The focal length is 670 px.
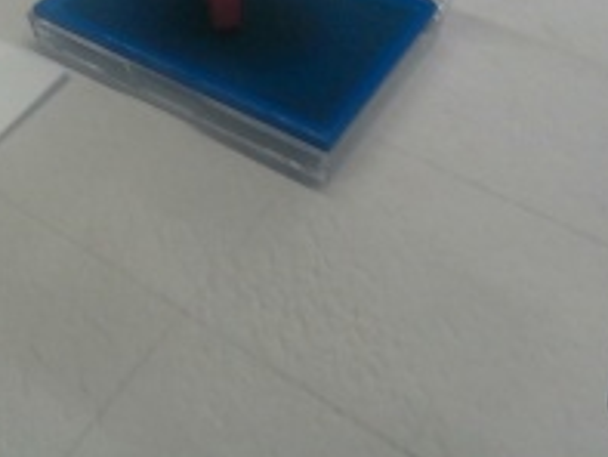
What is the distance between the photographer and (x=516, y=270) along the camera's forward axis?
8.48 inches

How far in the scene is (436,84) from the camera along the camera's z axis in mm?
258

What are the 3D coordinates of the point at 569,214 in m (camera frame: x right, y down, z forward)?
(0.084, -0.004, 0.229)

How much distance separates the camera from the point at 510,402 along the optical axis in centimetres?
19.1

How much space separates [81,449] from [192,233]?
0.247ft

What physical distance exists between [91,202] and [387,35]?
122 mm

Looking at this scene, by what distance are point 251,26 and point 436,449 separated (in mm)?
159

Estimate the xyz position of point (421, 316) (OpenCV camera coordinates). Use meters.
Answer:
(0.034, 0.026, 0.204)

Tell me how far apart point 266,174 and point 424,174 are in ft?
0.174

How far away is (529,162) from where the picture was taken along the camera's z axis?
0.786 ft

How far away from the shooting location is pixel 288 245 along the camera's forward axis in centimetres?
21.5

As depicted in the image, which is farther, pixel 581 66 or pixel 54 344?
pixel 581 66

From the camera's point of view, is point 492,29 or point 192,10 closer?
point 192,10

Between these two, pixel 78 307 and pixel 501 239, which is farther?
pixel 501 239

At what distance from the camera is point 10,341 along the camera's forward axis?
0.191 meters

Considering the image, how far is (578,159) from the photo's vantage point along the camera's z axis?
0.241m

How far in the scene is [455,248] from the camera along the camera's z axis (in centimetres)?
21.8

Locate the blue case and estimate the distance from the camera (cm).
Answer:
[245,26], 24.9 cm
